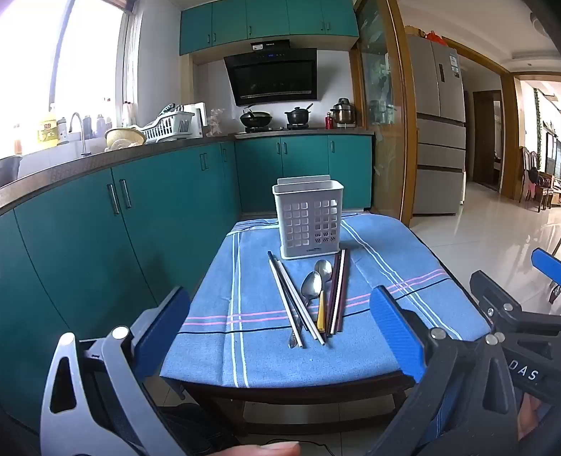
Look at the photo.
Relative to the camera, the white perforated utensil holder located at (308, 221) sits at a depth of 18.4 inches.
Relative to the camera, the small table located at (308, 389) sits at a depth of 8.8 inches.
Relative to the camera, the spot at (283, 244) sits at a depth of 19.4 inches.
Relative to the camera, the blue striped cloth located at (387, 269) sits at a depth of 16.9 inches.
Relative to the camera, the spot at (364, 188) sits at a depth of 79.6 inches.
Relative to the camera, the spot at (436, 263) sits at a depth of 16.3 inches.
